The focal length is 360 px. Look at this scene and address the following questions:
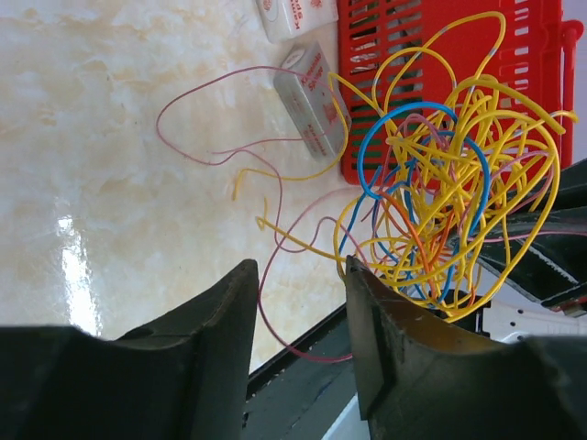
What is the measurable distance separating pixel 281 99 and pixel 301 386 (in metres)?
0.306

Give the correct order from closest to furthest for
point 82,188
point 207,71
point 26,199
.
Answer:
1. point 26,199
2. point 82,188
3. point 207,71

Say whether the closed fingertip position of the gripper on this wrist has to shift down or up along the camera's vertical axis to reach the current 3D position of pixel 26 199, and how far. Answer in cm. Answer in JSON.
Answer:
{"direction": "up", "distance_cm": 3.0}

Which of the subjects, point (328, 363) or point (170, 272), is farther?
point (328, 363)

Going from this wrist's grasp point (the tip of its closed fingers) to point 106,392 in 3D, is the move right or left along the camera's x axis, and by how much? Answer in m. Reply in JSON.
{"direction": "left", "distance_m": 0.023}

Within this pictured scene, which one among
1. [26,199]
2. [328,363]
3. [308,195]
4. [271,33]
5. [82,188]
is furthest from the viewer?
[328,363]

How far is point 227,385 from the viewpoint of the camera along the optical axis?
0.085m

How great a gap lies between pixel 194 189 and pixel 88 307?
10.8 cm

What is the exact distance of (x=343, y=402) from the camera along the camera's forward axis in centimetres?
46.8

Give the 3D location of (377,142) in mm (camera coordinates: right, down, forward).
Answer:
(95, -94, 430)

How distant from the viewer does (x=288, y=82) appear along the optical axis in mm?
343

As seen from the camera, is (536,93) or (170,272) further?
(536,93)

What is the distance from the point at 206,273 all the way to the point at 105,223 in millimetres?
90

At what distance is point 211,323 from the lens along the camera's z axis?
81 mm

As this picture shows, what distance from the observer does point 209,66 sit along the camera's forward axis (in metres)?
0.283

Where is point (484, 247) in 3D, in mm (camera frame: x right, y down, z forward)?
(98, 14, 187)

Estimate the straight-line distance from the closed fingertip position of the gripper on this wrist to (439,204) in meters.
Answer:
0.071

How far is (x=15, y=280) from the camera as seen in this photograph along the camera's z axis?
177mm

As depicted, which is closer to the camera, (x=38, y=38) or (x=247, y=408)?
(x=38, y=38)

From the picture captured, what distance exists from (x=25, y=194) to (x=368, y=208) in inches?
17.37

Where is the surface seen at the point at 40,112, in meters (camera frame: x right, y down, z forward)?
(-0.135, -0.057, 0.185)

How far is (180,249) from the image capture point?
0.857ft

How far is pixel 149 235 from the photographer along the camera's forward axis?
23.9 centimetres

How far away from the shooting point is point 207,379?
0.221 ft

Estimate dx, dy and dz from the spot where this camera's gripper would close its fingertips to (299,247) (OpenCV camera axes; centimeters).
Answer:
(0.0, 1.1, 24.4)

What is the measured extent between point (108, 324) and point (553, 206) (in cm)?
25.6
